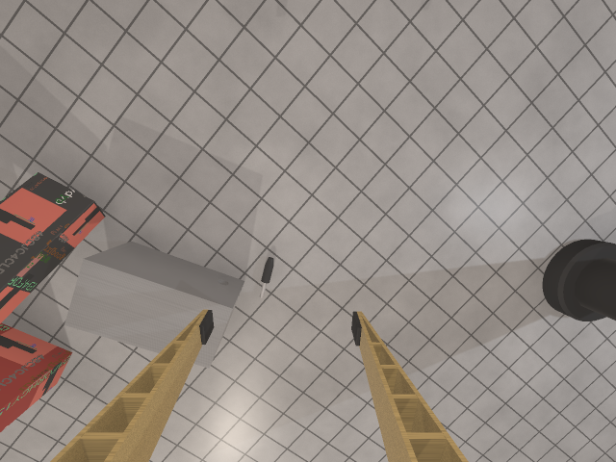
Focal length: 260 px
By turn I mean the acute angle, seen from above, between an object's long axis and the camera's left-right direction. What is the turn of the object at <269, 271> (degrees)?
75

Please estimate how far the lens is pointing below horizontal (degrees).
79

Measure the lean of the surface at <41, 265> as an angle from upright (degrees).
0

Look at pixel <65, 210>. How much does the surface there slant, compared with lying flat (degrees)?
37

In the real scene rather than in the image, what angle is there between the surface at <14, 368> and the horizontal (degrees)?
90

